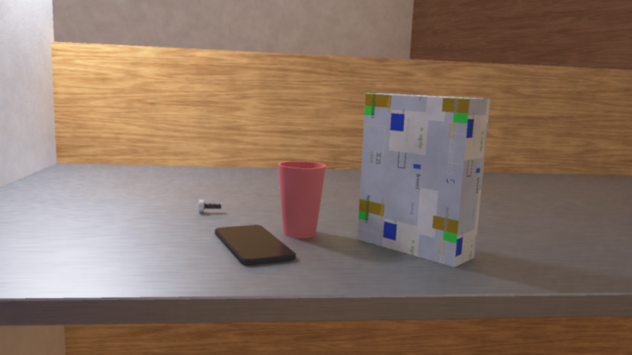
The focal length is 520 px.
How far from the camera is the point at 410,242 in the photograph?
0.710 m

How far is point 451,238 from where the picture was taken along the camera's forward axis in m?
0.668

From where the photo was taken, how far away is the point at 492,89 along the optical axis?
142.8 centimetres

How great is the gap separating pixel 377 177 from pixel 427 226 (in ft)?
0.328

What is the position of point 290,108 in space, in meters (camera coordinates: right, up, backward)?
(-0.066, 0.180, -1.372)

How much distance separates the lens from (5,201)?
918 mm

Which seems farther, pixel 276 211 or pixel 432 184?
pixel 276 211

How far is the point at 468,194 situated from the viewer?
26.25 inches

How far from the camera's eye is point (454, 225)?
663mm

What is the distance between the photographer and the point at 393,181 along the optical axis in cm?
72.0

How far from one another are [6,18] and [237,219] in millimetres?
648

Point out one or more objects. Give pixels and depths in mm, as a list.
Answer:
- box (422, 175): 687 mm
- bolt (207, 206): 889 mm
- cup (300, 196): 752 mm
- phone (254, 245): 700 mm

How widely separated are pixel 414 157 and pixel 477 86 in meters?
0.821

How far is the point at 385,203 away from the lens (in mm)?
733

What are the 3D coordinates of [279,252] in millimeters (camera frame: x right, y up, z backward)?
(-47, -97, -675)

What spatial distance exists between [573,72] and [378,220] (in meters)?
1.002

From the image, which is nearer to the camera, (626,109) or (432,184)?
(432,184)
